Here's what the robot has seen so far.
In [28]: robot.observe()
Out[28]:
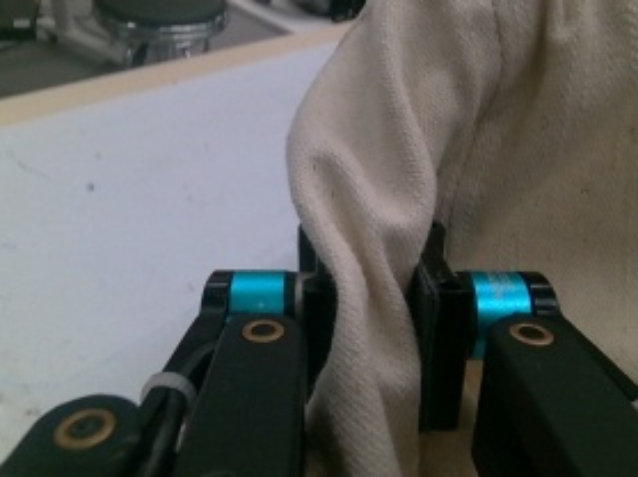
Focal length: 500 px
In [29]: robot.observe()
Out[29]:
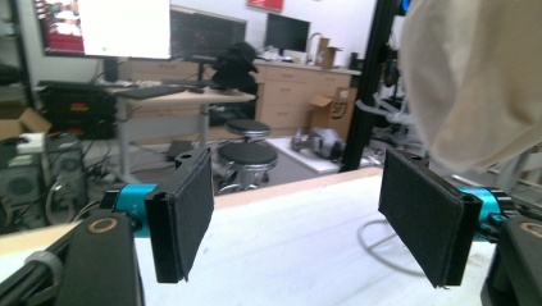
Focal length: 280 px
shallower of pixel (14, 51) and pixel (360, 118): Pixel (360, 118).
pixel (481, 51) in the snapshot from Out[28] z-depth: 11.3 centimeters.
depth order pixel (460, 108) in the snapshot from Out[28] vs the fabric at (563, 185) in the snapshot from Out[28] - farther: The fabric at (563, 185) in the snapshot from Out[28].
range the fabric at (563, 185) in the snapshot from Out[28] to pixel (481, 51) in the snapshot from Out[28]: 6.1 centimeters.
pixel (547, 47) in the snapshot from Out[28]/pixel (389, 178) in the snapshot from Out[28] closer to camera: Pixel (389, 178) in the snapshot from Out[28].
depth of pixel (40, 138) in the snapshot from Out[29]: 137.5 centimeters.
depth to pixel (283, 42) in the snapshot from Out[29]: 345.0 centimeters.
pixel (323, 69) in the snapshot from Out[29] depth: 339.9 centimeters.
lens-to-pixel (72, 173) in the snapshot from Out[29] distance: 142.7 centimeters.
